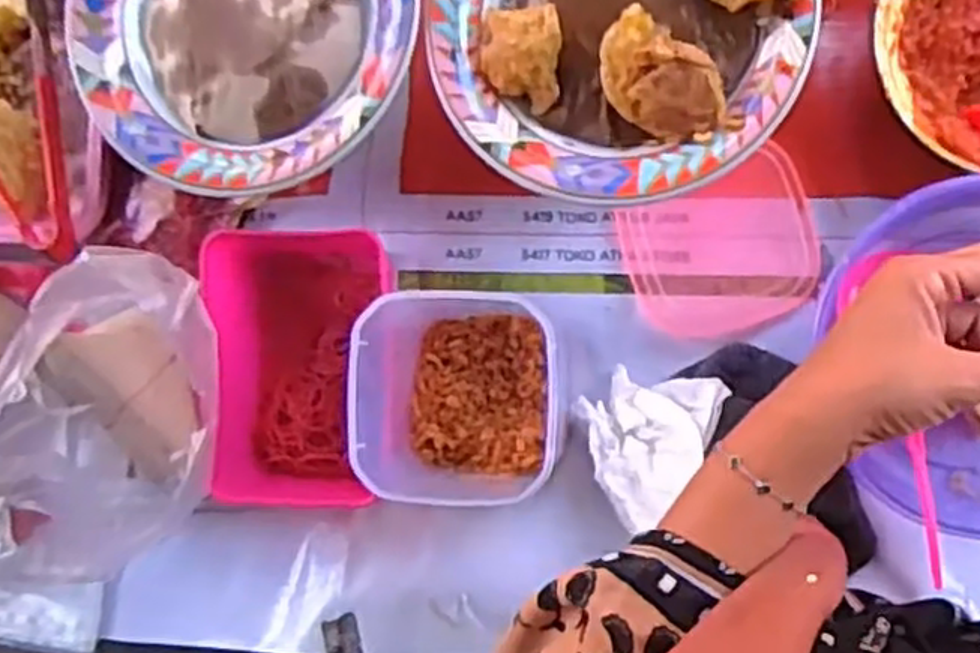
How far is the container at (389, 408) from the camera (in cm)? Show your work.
Endpoints: (345, 401), (563, 401)
Real span ~ 12.9 cm
Span in the image = 563 - 345 = 218 px
Focal length ~ 990 px
Depth = focal length * real span / span in the image = 990 * 12.9 / 218 = 58.6 cm
